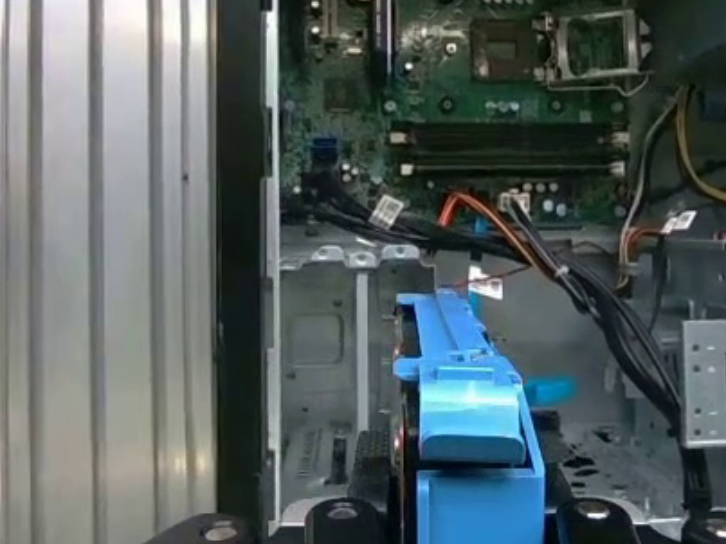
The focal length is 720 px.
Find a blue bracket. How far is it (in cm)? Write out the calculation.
Location: (481, 478)
Edges: (420, 459), (538, 447)
Span in pixels = √((538 − 420)² + (459 − 447)²) = 119 px
Actual span ≈ 2.0 cm
Depth = focal length × actual span ÷ span in pixels = 720 × 2.0 ÷ 119 = 12.1 cm
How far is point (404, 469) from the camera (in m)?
0.122
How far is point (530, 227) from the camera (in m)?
0.436
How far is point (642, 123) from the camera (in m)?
0.498
